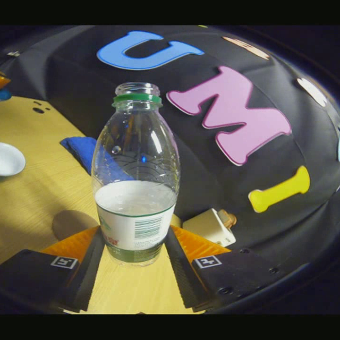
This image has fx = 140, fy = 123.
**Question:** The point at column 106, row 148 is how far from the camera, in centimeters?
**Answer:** ~8.5 centimeters

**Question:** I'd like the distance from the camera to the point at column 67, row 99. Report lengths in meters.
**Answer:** ~0.422 meters

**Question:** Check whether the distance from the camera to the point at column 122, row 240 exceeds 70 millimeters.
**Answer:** yep

